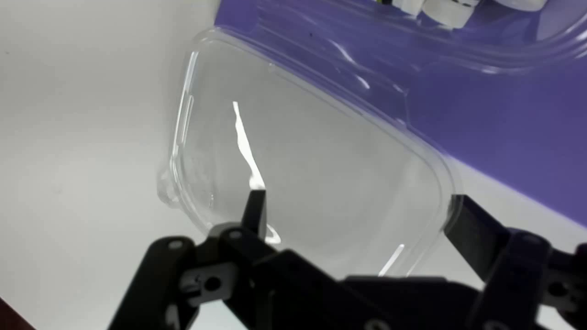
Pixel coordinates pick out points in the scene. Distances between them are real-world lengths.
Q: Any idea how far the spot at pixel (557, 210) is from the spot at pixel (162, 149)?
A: About 10.5in.
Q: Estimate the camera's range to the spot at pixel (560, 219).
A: Maybe 7.1in.
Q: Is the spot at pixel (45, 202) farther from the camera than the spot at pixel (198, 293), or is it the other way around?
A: My answer is the spot at pixel (45, 202).
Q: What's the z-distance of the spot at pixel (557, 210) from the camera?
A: It's 7.0in away.
